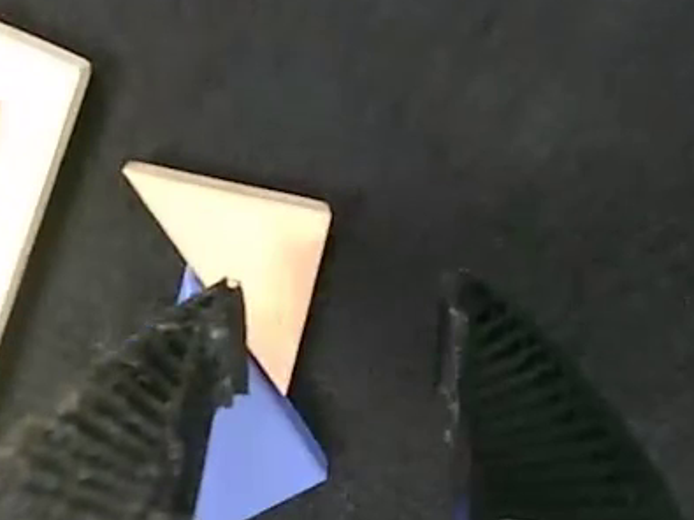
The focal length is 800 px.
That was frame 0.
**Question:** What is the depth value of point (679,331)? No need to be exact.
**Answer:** 0.16 metres.

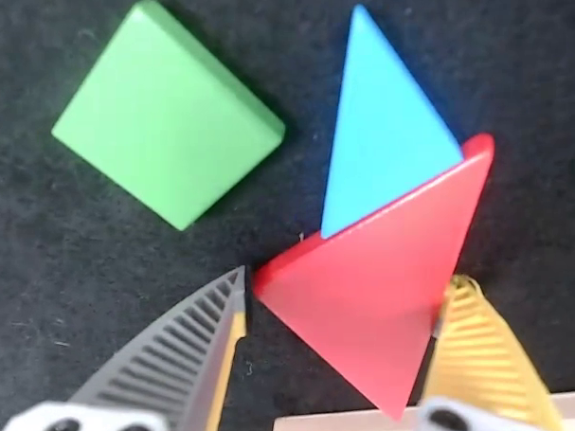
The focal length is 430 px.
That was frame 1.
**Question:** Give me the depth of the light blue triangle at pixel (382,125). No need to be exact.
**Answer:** 0.08 metres.

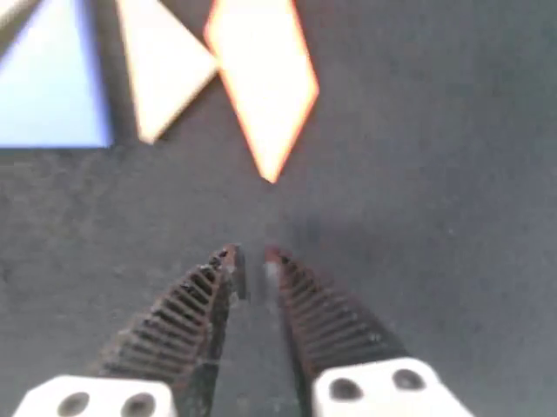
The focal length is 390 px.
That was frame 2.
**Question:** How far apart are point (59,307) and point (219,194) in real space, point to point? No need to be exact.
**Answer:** 0.08 metres.

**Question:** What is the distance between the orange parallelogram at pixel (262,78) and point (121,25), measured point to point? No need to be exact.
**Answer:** 0.05 metres.

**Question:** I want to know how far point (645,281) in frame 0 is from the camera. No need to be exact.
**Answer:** 0.15 metres.

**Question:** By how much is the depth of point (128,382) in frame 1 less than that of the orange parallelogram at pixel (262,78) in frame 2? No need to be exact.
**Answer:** 0.05 metres.

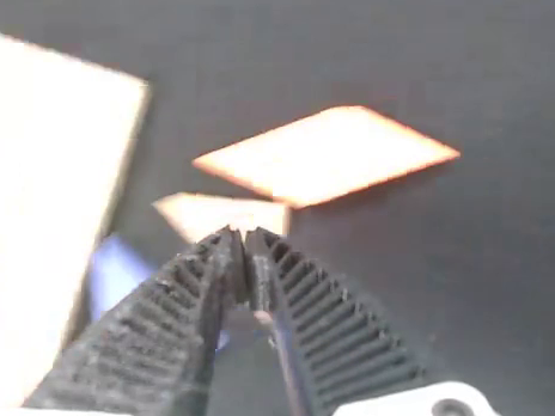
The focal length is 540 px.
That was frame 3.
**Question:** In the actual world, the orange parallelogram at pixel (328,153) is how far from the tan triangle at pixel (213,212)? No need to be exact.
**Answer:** 0.04 metres.

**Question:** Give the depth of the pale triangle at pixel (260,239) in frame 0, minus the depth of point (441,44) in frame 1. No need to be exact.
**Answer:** 0.06 metres.

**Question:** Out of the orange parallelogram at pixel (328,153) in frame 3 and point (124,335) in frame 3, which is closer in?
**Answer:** Point (124,335) in frame 3.

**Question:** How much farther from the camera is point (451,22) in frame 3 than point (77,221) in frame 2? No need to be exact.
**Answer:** 0.03 metres.

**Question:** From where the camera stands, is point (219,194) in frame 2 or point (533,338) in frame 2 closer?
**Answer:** Point (219,194) in frame 2.

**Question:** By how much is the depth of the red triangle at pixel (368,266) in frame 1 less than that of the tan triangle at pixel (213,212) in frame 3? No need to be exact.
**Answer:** 0.07 metres.

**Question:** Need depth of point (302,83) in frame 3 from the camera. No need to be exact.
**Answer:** 0.18 metres.

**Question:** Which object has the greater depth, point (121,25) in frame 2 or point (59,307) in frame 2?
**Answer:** Point (59,307) in frame 2.

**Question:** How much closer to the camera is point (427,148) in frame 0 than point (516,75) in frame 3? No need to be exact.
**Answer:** 0.04 metres.

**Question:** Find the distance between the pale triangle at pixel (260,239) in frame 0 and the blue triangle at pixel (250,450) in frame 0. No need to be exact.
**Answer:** 0.04 metres.

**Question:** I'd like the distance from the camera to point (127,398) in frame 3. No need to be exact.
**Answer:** 0.08 metres.

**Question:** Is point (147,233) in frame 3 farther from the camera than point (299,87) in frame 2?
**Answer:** Yep.

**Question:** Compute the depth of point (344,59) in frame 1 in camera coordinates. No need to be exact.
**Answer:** 0.08 metres.

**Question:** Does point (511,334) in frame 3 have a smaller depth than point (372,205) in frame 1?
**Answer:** Nope.

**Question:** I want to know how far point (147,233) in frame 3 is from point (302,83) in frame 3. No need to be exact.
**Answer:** 0.07 metres.

